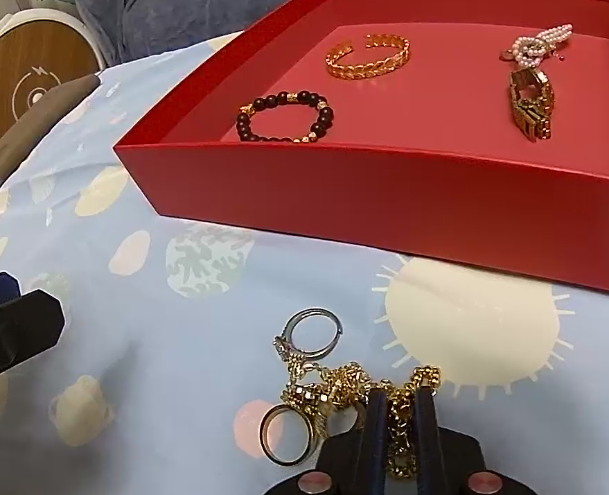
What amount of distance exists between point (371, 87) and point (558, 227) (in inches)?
6.87

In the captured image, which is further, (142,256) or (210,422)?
(142,256)

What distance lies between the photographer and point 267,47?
0.918 ft

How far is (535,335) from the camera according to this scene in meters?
0.122

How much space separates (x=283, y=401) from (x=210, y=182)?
0.096 metres

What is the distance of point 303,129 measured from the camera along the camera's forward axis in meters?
0.239

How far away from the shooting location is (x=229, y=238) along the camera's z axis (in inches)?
7.72

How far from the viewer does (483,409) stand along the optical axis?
11.3cm

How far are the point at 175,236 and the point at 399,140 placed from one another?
123mm

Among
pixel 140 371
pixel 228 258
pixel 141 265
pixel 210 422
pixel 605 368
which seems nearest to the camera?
pixel 605 368

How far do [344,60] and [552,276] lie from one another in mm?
226

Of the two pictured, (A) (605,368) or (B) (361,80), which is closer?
(A) (605,368)

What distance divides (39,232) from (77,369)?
0.507ft

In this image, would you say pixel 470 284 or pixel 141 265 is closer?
pixel 470 284

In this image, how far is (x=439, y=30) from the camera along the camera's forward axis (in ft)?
0.942

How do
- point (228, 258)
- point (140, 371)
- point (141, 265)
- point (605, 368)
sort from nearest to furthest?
point (605, 368)
point (140, 371)
point (228, 258)
point (141, 265)

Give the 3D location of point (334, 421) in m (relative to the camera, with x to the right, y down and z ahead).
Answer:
(0.008, 0.055, 0.127)

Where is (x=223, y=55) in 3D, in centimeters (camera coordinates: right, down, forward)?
(-5.6, -12.0, 24.9)

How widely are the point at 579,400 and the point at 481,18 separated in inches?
11.36

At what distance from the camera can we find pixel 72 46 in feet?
3.265

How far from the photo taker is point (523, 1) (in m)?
0.248

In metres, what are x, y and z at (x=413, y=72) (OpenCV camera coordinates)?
(0.065, -0.114, 0.253)

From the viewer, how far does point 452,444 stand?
85mm
